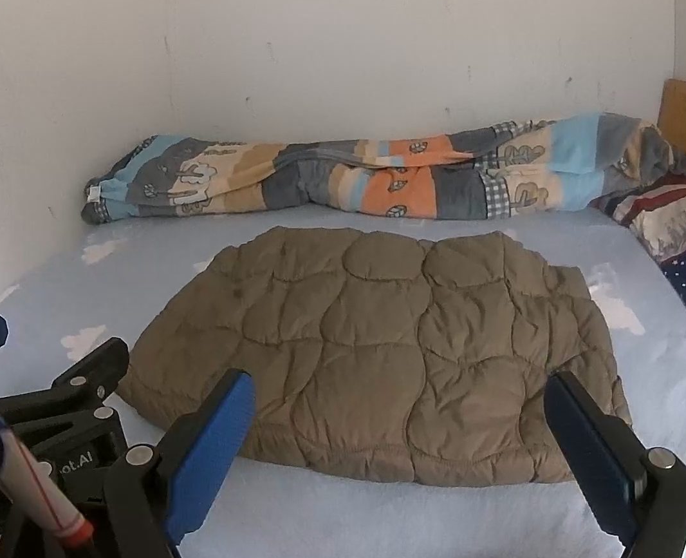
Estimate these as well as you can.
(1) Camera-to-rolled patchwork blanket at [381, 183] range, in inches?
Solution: 36.1
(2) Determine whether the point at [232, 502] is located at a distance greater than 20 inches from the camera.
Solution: no
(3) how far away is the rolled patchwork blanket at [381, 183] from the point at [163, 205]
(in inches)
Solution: 23.6
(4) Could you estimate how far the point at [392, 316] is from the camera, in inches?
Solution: 15.2
